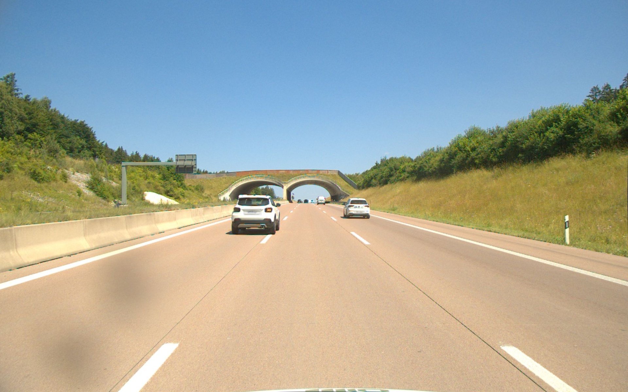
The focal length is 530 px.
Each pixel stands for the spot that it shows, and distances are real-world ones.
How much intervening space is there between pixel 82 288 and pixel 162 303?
1997 millimetres

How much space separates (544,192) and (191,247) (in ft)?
80.1

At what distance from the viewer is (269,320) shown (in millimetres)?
6526

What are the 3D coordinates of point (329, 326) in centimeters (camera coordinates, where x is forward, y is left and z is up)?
(634, -12, -153)

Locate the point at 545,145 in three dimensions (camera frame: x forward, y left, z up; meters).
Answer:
(43.93, -18.86, 3.75)

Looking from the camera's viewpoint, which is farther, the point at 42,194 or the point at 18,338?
the point at 42,194

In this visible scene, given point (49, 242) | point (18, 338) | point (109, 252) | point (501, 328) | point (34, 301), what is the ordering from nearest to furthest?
point (18, 338) < point (501, 328) < point (34, 301) < point (49, 242) < point (109, 252)

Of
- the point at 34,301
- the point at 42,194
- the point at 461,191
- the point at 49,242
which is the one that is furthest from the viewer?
the point at 42,194

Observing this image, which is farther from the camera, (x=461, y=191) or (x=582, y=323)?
(x=461, y=191)

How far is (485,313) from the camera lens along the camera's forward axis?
278 inches

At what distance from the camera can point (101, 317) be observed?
22.1 feet

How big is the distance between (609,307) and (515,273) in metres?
3.29

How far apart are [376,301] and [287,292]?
153cm

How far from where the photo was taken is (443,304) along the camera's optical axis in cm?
762

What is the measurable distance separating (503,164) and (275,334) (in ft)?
172

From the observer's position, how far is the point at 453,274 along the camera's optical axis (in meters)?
10.6

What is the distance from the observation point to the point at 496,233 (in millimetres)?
22852

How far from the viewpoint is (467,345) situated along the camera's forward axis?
5.52m

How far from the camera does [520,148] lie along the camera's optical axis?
48418mm

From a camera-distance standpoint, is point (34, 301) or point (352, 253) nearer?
point (34, 301)

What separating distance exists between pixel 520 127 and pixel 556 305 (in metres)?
44.1

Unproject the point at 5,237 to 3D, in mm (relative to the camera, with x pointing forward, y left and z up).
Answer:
(10847, 6436, -887)

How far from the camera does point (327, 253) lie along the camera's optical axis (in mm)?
14253
